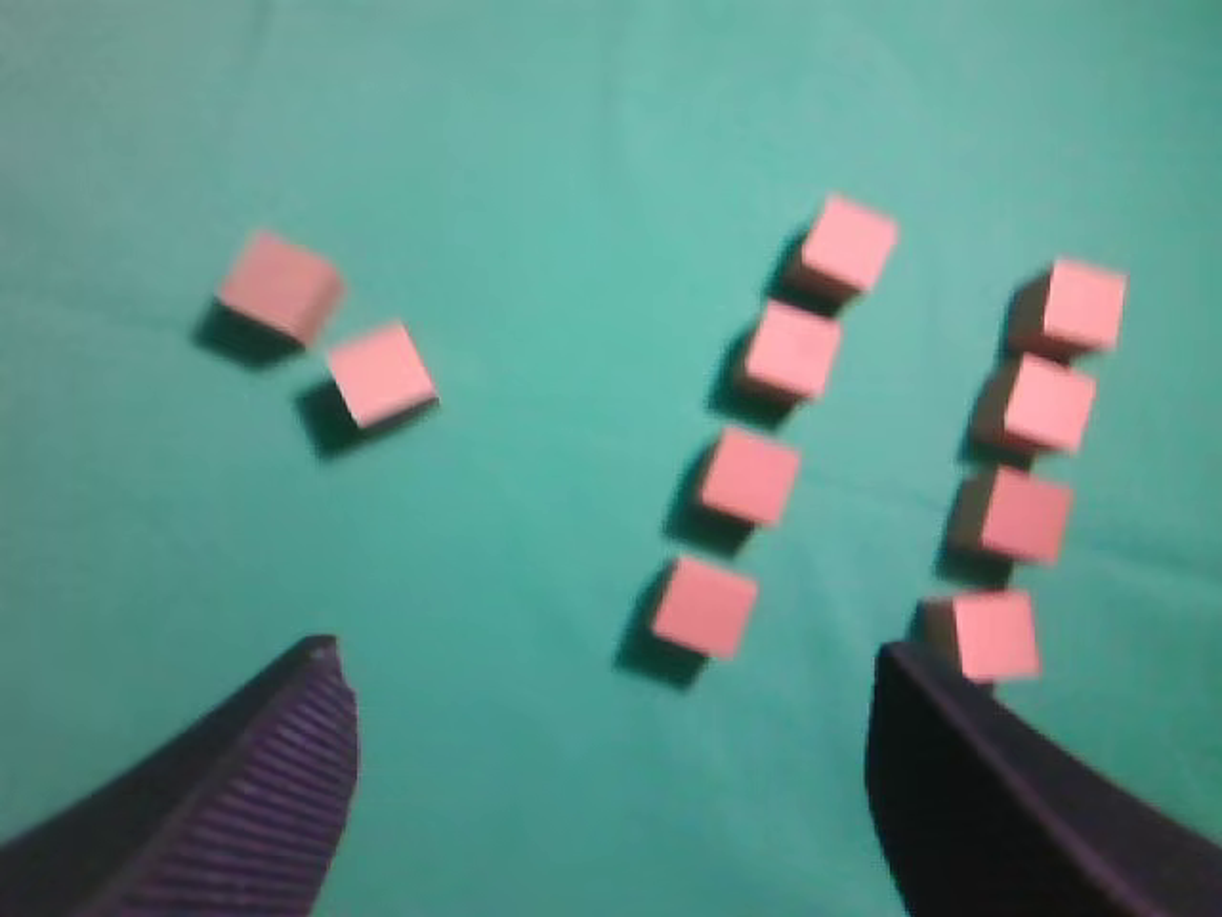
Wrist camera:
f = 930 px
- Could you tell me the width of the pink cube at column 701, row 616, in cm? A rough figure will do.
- I'd estimate 3 cm.
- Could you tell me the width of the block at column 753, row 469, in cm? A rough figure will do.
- I'd estimate 3 cm.
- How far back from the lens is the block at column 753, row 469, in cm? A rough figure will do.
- Somewhere near 35 cm.
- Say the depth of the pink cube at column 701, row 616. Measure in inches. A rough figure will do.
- 13 in or so.
